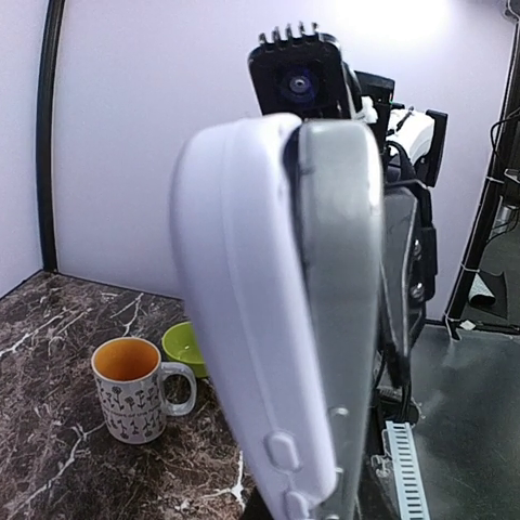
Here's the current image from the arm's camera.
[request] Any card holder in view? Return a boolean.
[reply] False
[request] Point to the mug, then give the depth in centimetres. If it isn't there, say "NOT_FOUND".
[reply] <129, 395>, 37.0 cm
